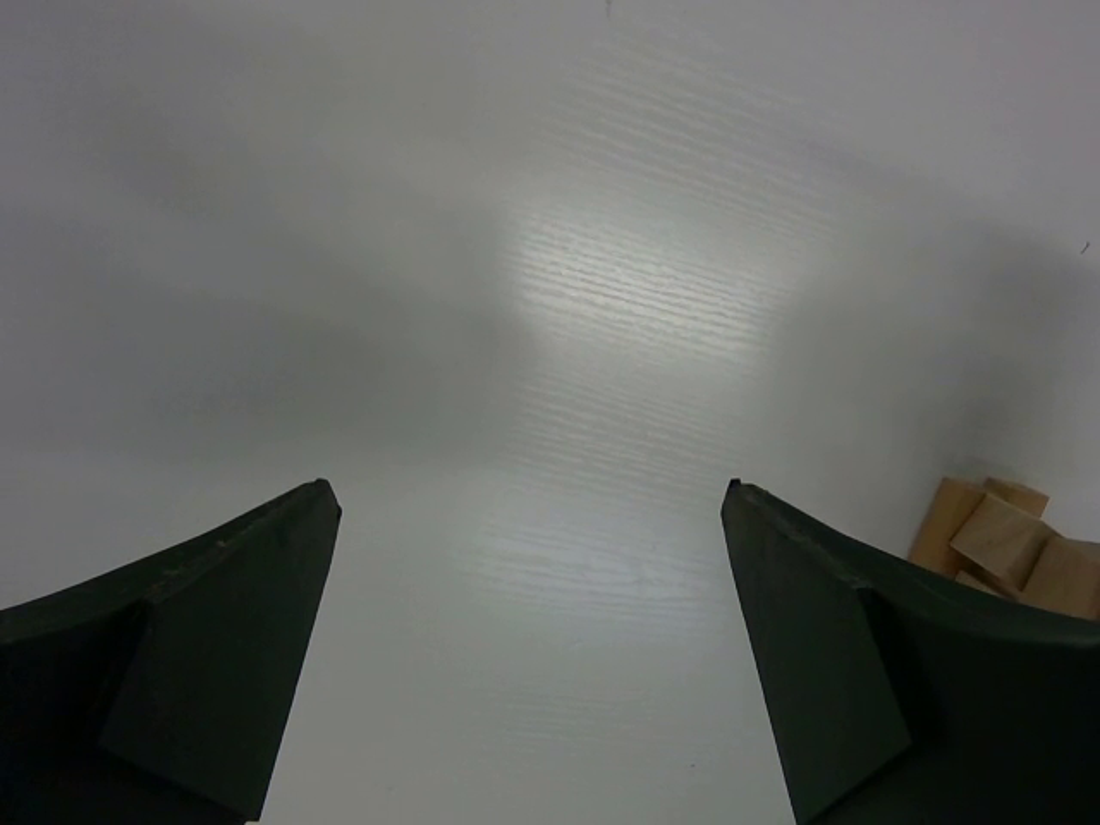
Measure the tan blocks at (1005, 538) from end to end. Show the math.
Actual size ≈ 3.1 cm
Edge pixels: (981, 571), (1024, 513)
Size in pixels = √((1024 - 981)² + (571 - 513)²) = 72 px
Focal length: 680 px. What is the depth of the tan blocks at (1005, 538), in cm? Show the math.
Distance = focal length × actual size / size in pixels = 680 × 3.1 / 72 = 29.3 cm
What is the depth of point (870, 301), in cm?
28.5
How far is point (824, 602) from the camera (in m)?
0.092
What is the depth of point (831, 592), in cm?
9.0
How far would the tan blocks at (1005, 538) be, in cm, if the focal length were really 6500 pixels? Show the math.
Distance = focal length × actual size / size in pixels = 6500 × 3.1 / 72 = 279.9 cm
